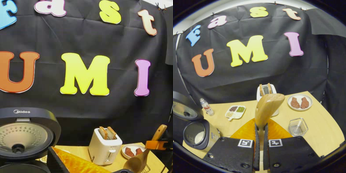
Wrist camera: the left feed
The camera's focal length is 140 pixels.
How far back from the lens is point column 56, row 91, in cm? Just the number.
85.0
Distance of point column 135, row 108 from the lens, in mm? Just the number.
964
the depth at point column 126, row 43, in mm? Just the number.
962
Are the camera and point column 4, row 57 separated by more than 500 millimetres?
yes
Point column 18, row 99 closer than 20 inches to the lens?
no
